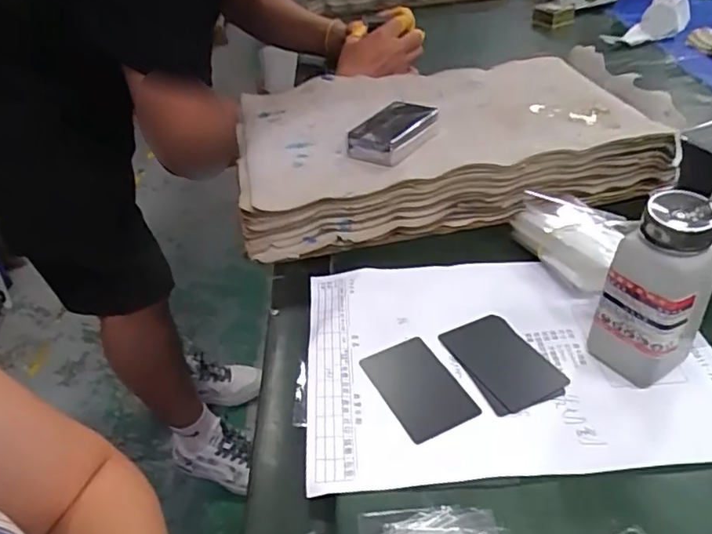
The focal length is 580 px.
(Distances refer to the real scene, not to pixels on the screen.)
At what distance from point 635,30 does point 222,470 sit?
1.180 metres

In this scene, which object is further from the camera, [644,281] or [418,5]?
[418,5]

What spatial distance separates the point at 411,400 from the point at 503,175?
0.247m

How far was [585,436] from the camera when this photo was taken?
375 mm

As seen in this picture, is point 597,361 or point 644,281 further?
point 597,361

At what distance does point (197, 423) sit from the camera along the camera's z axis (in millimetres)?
1203

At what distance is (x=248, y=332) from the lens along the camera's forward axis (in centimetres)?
160.5

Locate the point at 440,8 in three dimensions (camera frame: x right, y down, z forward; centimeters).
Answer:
(19.2, -58.9, 131.8)

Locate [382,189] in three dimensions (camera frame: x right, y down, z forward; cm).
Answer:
(2.4, -7.1, 53.0)

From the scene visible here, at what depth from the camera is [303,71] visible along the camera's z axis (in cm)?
102.7

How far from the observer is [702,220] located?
0.338 m

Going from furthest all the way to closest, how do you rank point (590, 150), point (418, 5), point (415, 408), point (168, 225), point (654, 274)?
1. point (168, 225)
2. point (418, 5)
3. point (590, 150)
4. point (415, 408)
5. point (654, 274)

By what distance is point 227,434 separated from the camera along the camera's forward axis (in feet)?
3.972

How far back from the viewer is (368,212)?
21.03 inches

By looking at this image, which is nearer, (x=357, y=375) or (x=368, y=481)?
(x=368, y=481)

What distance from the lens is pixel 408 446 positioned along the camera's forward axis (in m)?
0.377

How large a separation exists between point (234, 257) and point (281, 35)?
1.116 meters

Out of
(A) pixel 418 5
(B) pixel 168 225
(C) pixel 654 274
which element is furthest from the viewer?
(B) pixel 168 225

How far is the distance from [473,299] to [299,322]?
5.82 inches

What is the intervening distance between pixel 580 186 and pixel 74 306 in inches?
33.14

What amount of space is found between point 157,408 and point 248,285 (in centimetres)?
70.6

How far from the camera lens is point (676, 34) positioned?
1062 millimetres

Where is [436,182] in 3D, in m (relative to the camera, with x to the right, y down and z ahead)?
(0.074, -0.078, 0.533)
